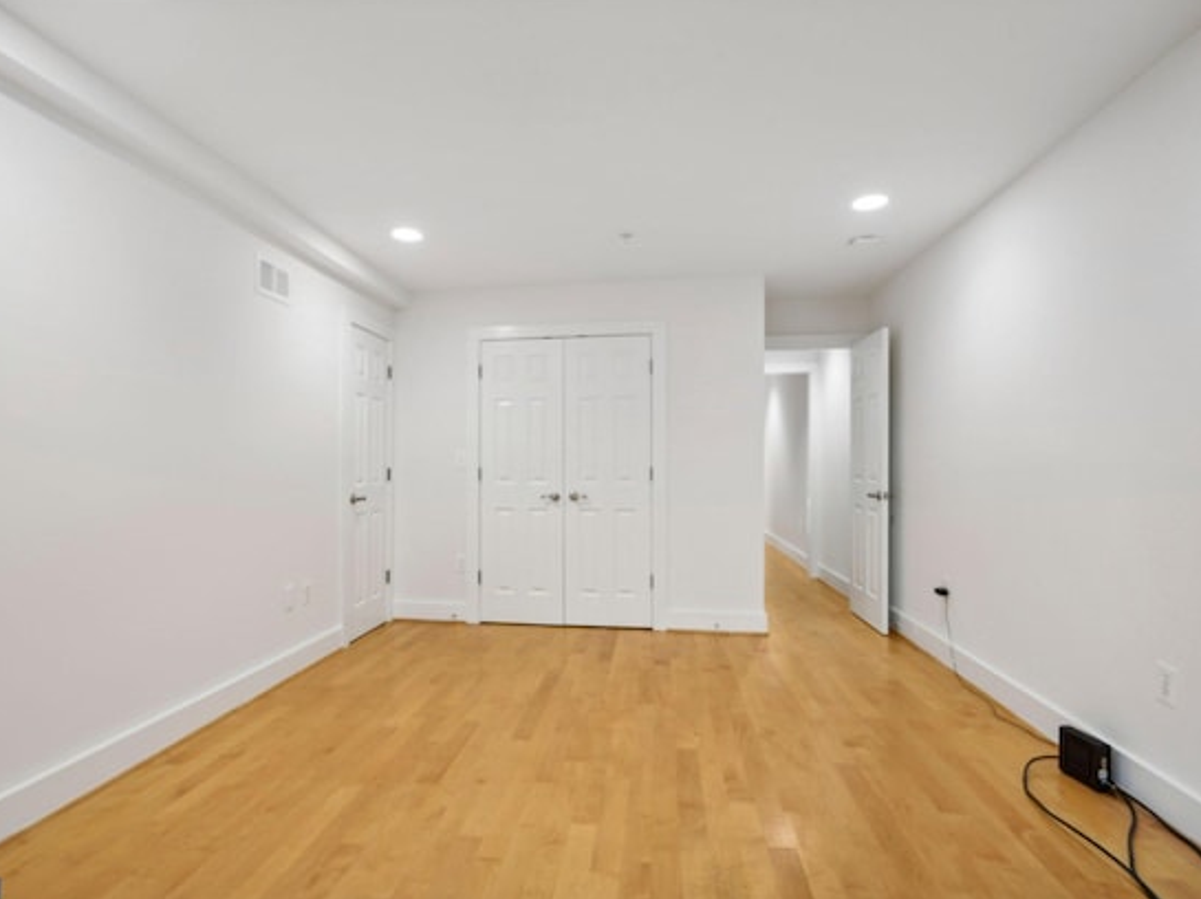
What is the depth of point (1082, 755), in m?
2.231
